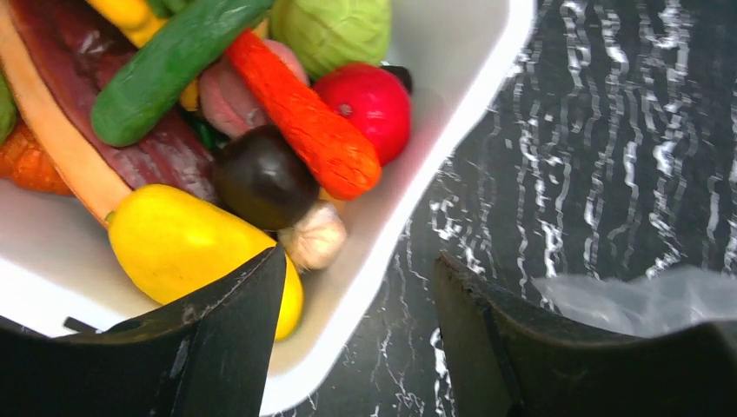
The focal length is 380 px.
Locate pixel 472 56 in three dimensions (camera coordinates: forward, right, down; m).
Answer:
(0.247, 0.073, -0.103)

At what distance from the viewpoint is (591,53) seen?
423 millimetres

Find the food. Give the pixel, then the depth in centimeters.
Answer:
(304,130), 20.5 centimeters

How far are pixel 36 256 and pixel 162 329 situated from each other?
0.551 ft

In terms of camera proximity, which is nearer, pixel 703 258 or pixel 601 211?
pixel 601 211

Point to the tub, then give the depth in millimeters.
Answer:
(469, 78), 233 millimeters

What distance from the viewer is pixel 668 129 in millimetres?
456

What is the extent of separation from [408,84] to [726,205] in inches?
18.80

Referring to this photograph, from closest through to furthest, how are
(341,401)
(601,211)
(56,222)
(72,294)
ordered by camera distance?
(72,294) < (56,222) < (341,401) < (601,211)

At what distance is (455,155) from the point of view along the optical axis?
385 millimetres

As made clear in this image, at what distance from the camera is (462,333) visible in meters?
0.100

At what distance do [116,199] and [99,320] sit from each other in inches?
3.10

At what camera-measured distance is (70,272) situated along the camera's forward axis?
0.189m

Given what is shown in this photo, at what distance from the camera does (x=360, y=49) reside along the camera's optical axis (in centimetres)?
25.9

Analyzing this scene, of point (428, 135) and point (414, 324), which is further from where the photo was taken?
point (414, 324)

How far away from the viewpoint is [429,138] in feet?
0.761

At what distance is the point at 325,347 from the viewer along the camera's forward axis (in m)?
0.208

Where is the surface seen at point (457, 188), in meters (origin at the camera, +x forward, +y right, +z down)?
(0.387, 0.098, -0.025)

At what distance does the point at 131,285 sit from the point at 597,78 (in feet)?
1.623
